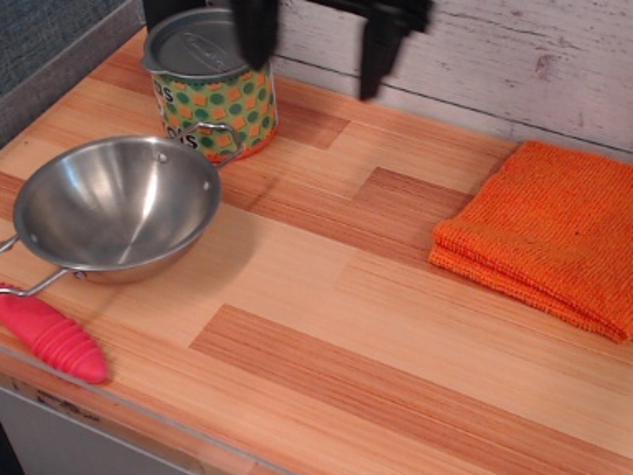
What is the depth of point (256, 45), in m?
0.46
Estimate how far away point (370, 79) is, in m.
0.45
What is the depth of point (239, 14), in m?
0.45
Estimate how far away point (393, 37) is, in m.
0.43
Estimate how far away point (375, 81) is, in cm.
44.9
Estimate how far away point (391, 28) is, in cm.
42.6
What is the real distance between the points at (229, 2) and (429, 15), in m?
0.09
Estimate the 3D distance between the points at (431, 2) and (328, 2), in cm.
4.5
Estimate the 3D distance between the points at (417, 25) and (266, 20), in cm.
7.5
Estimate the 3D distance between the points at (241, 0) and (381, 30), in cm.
6.5
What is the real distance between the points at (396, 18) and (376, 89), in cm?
4.0
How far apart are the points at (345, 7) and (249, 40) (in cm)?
4.9
